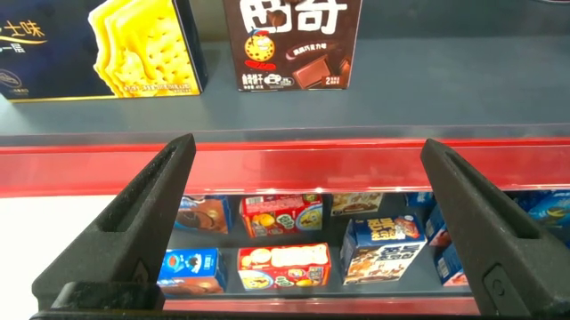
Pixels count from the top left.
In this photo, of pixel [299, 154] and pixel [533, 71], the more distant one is pixel [533, 71].
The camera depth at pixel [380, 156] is 0.207 m.
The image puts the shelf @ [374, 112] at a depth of 0.220 m.
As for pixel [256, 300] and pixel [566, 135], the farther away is pixel [256, 300].
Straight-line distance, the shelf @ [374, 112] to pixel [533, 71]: 0.158 m.
